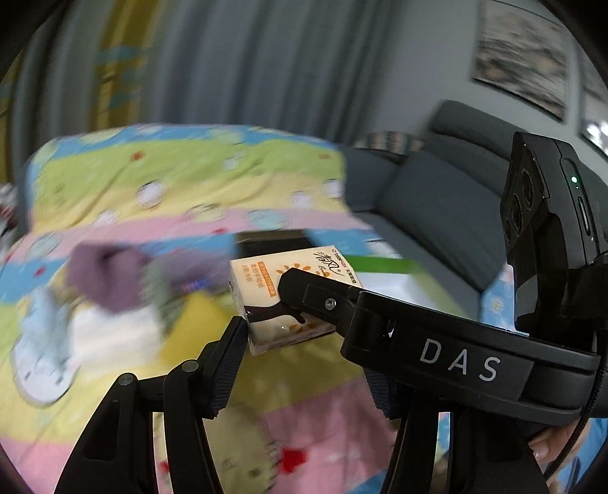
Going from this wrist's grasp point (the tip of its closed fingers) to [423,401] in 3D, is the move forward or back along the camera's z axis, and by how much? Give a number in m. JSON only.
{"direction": "back", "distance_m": 0.073}

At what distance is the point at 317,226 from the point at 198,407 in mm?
568

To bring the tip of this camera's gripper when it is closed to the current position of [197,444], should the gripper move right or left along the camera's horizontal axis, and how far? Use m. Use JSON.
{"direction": "left", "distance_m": 0.028}

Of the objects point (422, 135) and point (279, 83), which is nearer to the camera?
point (279, 83)

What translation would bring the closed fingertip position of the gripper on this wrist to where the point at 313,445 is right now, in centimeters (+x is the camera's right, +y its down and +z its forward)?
(1.2, 15.6, 5.6)

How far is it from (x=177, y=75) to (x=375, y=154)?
37.53 inches

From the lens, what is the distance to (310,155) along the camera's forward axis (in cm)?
68.0

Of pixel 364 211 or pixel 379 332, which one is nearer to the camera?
pixel 379 332

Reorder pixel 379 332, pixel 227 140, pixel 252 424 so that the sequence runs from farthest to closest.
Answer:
pixel 227 140 > pixel 252 424 > pixel 379 332

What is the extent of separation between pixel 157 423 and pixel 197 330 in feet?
0.364

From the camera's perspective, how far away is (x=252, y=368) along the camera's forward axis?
256 mm

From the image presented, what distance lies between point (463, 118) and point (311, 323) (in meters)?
1.167

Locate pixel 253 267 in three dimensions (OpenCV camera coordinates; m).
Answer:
(-0.027, 0.004, 0.130)

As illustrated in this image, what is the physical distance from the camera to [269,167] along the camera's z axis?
2.042ft

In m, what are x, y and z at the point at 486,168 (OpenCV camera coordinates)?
(0.750, -0.370, 0.677)

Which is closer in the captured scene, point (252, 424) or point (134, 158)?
point (252, 424)

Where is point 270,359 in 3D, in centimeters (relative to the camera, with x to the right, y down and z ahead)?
(-3.8, 12.3, 27.2)

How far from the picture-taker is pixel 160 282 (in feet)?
0.724

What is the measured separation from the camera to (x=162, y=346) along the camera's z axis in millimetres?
217

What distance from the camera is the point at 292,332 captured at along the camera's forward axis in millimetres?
114

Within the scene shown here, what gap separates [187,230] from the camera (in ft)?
1.472

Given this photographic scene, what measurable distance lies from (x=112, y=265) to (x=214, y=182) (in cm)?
39.6

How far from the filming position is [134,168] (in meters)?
0.428

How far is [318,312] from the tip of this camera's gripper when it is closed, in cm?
3.7

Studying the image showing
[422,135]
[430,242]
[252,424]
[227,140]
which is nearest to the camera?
[252,424]

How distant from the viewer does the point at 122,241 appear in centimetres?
36.6

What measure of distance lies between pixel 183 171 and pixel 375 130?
1.282 meters
